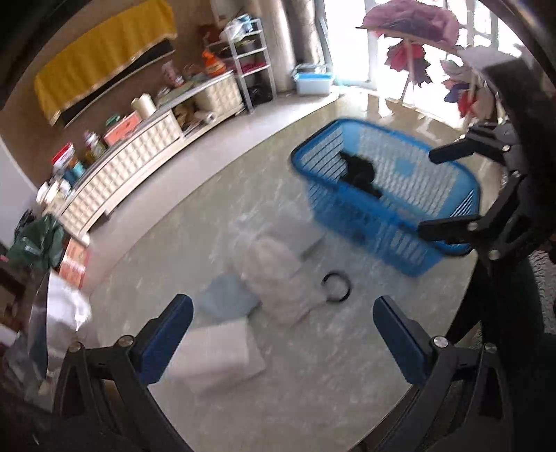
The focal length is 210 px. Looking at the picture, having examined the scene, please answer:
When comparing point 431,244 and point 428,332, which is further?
point 428,332

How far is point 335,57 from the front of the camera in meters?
1.489

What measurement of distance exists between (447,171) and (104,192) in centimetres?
171.7

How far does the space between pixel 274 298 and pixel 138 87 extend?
1.796 m

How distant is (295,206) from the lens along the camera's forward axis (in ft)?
1.323

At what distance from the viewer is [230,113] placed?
1.549 meters

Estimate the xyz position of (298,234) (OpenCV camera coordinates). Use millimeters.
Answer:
(30, 0, 360)

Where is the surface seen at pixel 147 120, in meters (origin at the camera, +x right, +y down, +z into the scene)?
(-0.891, -0.762, 1.065)

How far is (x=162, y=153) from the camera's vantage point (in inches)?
51.09

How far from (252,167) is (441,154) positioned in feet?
1.358

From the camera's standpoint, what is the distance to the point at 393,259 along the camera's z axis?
280mm

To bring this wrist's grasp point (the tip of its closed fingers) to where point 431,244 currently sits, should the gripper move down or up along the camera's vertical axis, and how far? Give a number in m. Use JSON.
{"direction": "up", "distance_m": 0.024}

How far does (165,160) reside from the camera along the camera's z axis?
134.7 centimetres

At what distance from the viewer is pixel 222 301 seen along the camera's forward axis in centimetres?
32.2

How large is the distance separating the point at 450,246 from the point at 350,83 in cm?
222.4

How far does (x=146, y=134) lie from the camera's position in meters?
1.124

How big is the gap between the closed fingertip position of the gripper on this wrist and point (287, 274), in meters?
0.197

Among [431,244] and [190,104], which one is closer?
[431,244]

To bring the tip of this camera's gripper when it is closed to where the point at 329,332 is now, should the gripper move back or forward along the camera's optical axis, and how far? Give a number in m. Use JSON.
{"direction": "forward", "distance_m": 0.141}

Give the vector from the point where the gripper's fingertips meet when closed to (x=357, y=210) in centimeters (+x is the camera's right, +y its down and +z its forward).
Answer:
(9.8, -6.5, 12.6)

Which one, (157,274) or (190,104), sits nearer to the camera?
(157,274)

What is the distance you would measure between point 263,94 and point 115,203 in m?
1.542

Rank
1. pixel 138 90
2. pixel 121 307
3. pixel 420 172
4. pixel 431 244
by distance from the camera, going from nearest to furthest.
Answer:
1. pixel 431 244
2. pixel 420 172
3. pixel 121 307
4. pixel 138 90

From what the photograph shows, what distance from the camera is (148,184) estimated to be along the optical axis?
51.52 inches

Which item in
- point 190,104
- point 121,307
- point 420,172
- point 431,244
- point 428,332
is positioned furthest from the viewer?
point 190,104

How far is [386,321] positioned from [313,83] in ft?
6.587

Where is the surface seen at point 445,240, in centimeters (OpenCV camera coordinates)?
(12.3, 0.5, 12.3)
